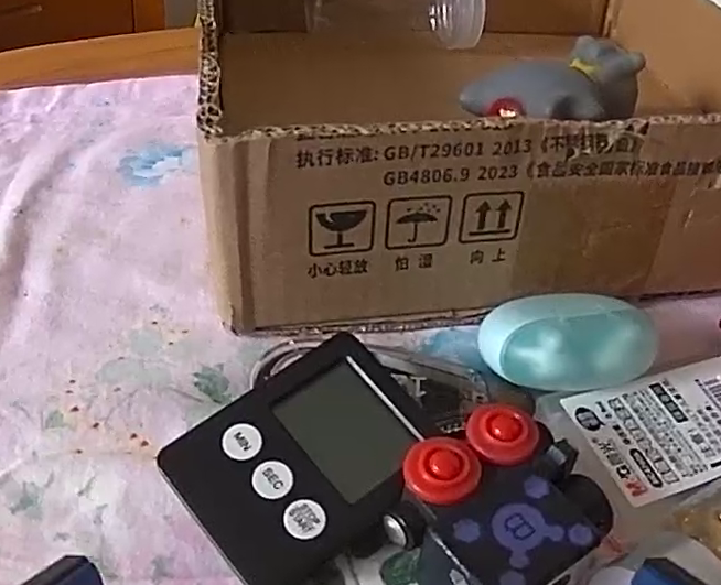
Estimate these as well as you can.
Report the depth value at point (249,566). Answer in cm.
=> Around 19.9 centimetres.
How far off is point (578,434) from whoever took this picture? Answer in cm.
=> Around 24.0 centimetres.
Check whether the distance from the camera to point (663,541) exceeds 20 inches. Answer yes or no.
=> No.
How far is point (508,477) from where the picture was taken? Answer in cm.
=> Around 20.4 centimetres.
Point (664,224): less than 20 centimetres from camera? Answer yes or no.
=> No.
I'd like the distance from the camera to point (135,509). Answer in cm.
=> Around 22.1 centimetres.
